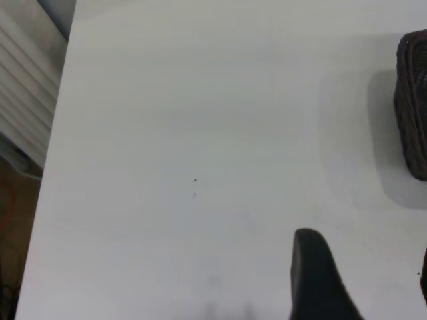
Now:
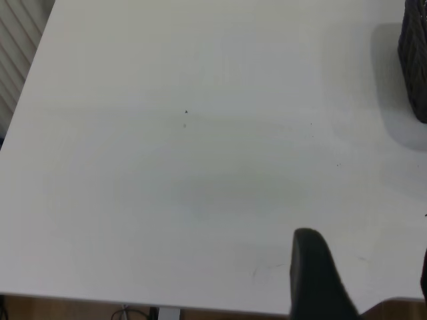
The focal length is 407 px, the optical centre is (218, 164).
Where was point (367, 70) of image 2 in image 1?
[363, 125]
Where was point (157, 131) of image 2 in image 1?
[170, 203]
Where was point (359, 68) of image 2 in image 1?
[356, 123]
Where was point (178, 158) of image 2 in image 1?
[191, 229]
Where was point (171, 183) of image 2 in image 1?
[186, 255]
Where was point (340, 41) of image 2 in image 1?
[337, 95]
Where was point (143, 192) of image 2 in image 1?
[162, 265]
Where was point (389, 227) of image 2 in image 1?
[386, 289]
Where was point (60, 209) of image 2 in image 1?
[92, 287]
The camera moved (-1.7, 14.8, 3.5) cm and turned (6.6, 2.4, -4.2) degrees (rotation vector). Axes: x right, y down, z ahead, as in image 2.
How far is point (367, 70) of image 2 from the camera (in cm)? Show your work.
Match in image 1: (363, 125)
Lens distortion: small
Without the rotation = (363, 125) rotated by (-6.6, -2.4, 4.2) degrees = (344, 182)
Parallax in y = 182 - 70 = 112 px
Pixels from centre = 182 - 164 = 18 px
Depth = (focal length × move down - pixels from centre × move ahead) / parallax = (407 × 14.8 - 18 × 3.5) / 112 = (6023.6 - 63) / 112 = 5960.6 / 112 = 53.2 cm
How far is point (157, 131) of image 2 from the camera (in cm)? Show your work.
Match in image 1: (170, 203)
Lens distortion: small
Without the rotation = (170, 203) rotated by (-6.6, -2.4, 4.2) degrees = (147, 247)
Parallax in y = 247 - 131 = 116 px
Pixels from centre = 247 - 164 = 83 px
Depth = (focal length × move down - pixels from centre × move ahead) / parallax = (407 × 14.8 - 83 × 3.5) / 116 = (6023.6 - 290.5) / 116 = 5733.1 / 116 = 49.4 cm
